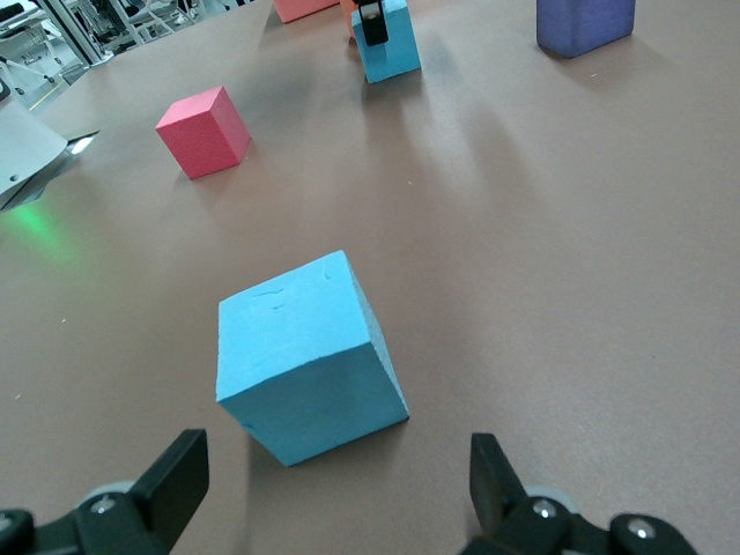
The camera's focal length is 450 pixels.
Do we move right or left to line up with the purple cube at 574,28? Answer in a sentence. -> The side of the gripper that the purple cube at 574,28 is on is the right.
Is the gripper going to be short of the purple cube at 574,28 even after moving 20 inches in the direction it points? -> No
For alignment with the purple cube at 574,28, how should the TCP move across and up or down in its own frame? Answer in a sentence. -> It's 7.2 inches right and 9.7 inches up in the gripper's frame.
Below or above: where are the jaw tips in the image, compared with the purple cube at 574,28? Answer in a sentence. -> In the image, the jaw tips are below the purple cube at 574,28.
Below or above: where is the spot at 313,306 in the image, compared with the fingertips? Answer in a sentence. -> In the image, the spot at 313,306 is above the fingertips.
